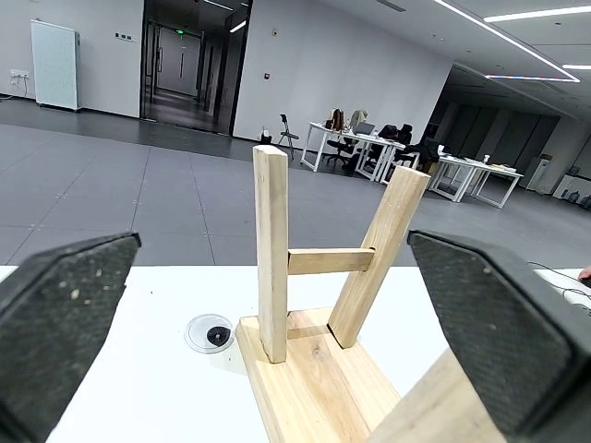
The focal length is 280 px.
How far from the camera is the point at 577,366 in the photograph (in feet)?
0.14

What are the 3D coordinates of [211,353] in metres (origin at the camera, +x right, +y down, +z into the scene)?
(-0.087, 0.139, 0.314)

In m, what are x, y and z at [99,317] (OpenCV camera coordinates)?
(-0.053, 0.024, 0.078)

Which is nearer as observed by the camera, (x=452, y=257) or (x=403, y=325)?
(x=452, y=257)

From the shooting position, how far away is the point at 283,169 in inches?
9.33

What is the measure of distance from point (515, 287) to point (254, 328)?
0.31 meters

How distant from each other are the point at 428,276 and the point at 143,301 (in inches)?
14.28

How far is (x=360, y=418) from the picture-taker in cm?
26.2

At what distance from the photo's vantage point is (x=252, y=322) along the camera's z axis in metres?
0.34

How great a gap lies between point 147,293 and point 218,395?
0.560 feet

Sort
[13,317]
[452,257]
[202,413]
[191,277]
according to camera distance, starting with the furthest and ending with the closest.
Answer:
1. [191,277]
2. [202,413]
3. [452,257]
4. [13,317]

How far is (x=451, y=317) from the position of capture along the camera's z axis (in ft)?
0.25

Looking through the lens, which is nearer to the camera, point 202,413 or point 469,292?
point 469,292

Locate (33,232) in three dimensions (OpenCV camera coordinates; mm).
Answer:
(-1330, 15, 1457)

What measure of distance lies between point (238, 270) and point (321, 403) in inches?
9.56

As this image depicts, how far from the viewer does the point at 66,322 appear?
0.206ft

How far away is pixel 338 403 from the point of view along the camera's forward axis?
0.27 meters

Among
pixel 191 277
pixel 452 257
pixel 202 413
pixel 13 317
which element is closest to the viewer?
pixel 13 317

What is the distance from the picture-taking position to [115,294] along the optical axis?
8.6 centimetres

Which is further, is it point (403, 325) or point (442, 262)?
point (403, 325)

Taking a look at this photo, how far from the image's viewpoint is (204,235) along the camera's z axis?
1829mm

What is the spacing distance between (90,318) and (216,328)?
29.4 centimetres

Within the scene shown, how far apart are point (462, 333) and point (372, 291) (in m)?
0.26
